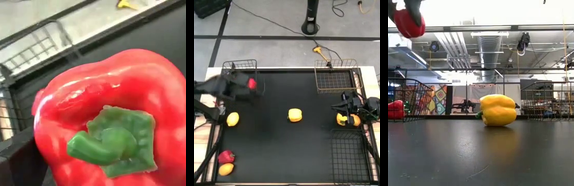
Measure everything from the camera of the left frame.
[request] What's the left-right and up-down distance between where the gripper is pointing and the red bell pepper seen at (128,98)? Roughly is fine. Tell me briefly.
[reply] Roughly 0.00 meters to the right and 0.03 meters up.
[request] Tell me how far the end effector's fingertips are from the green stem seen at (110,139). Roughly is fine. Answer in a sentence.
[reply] Distance is 0.04 meters.
